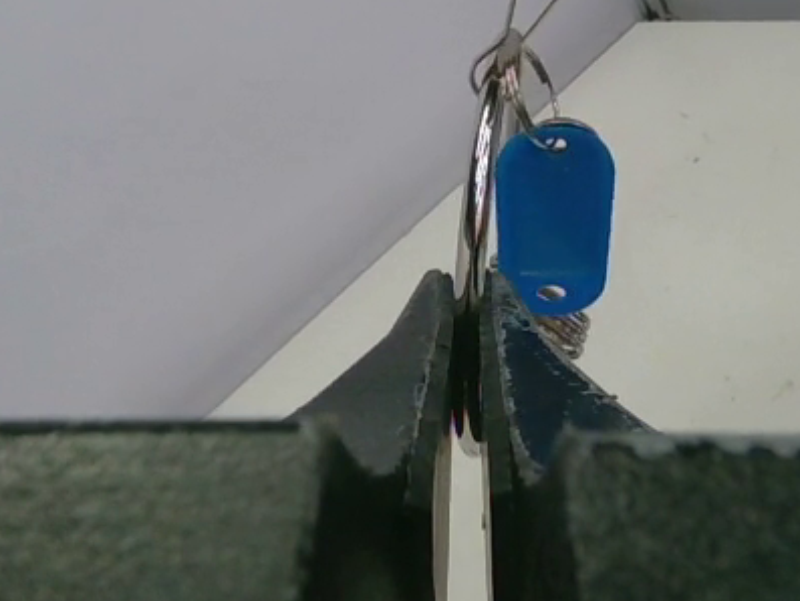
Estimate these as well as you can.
Prompt: For a two-finger grasp, how wide is the blue tag at (557, 178)?
Response: 0.9 inches

Prompt: Camera distance of the blue tag at (557, 178)?
(a) 20.6 inches
(b) 38.8 inches
(c) 5.8 inches
(d) 10.9 inches
Response: c

